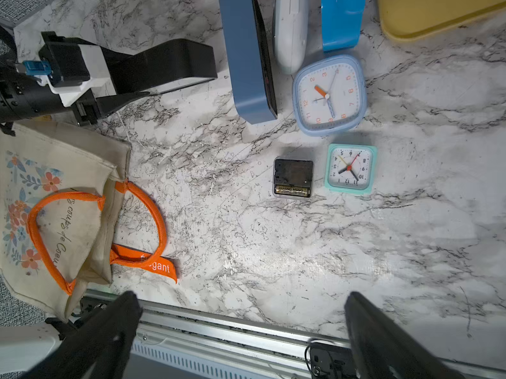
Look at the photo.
Which half of the photo could you skip when looking for the pale blue clock at pixel (329, 94), left or right?
A. left
B. right
A. left
Which is nearer to bumping into the bottom border of the picture: the pale blue clock at pixel (329, 94) or the small mint clock at pixel (349, 168)?
A. the pale blue clock
B. the small mint clock
B. the small mint clock
